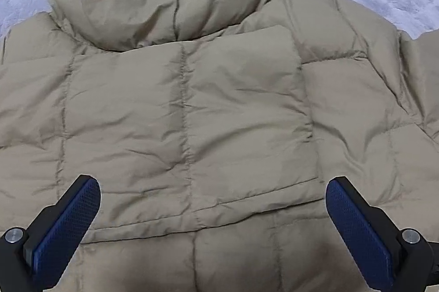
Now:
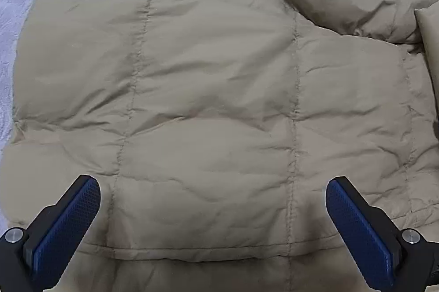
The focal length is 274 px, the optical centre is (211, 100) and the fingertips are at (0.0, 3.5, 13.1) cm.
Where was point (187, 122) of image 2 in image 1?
[8, 150]
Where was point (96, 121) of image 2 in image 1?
out of view
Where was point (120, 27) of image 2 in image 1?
out of view
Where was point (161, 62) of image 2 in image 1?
out of view
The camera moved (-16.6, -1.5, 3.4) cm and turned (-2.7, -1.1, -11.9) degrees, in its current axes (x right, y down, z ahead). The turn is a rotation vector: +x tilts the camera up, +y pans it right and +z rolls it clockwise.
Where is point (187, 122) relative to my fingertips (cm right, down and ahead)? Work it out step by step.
Same point in image 1: (8, 150)
Lens distortion: too large to triangulate
Estimated depth ≈ 15.2 cm
Right of the camera = (x - centre x) × depth / focal length = (187 - 211) × 15.2 / 274 = -1.3 cm
Down from the camera = (y - centre y) × depth / focal length = (122 - 100) × 15.2 / 274 = 1.2 cm
Offset = (right, down, depth) - fingertips = (-1.3, 1.2, 15.2) - (0.0, 3.5, 13.1) = (-1.3, -2.3, 2.1) cm
Between the fingers? no
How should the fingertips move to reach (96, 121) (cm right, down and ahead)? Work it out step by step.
Same point in image 1: out of view, so can't triangulate
Estimated depth ≈ 15.2 cm
Right of the camera ≈ -6.8 cm
Down from the camera ≈ 1.3 cm
Offset = (right, down, depth) - fingertips = (-6.8, 1.3, 15.2) - (0.0, 3.5, 13.1) = (-6.8, -2.2, 2.1) cm
Between the fingers? no
